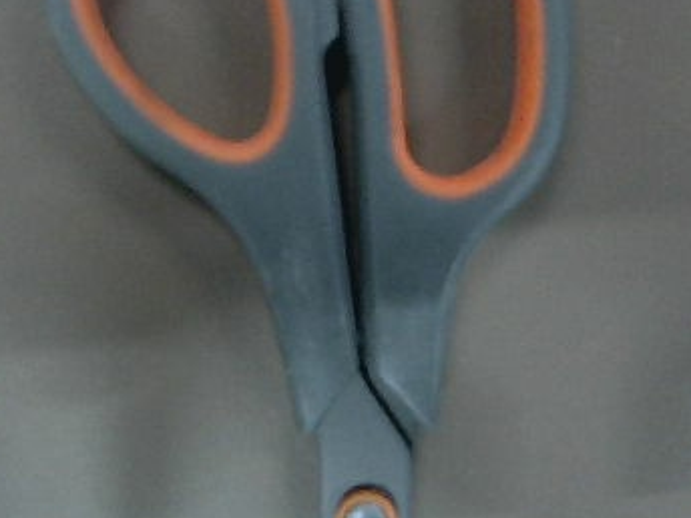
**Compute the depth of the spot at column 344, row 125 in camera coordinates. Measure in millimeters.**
Maybe 152 mm.

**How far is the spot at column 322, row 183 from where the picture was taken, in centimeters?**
Approximately 14.5 cm.

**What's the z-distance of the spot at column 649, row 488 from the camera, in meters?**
It's about 0.169 m away.

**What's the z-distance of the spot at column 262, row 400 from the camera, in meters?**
Looks like 0.160 m.

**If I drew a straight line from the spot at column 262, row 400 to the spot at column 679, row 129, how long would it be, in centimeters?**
I'd say 8.4 cm.

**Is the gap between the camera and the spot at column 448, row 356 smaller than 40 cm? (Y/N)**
Y

